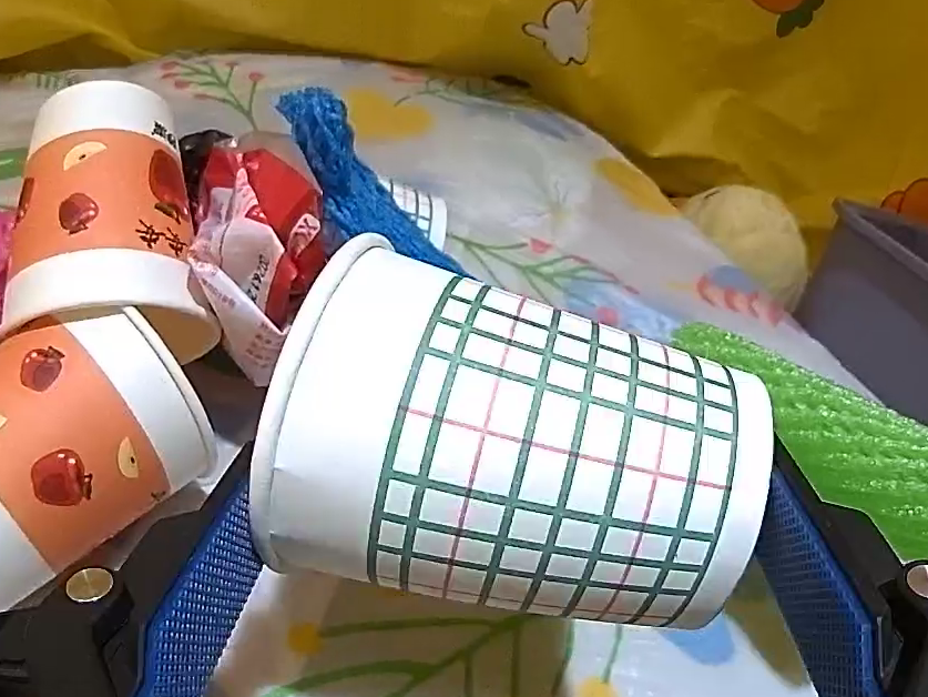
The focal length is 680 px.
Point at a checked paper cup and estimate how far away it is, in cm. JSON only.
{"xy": [465, 440], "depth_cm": 9.2}
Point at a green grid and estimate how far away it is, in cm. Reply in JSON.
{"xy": [483, 304], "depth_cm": 10.7}
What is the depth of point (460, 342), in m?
0.099
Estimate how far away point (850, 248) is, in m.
0.377
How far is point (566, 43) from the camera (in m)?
0.484
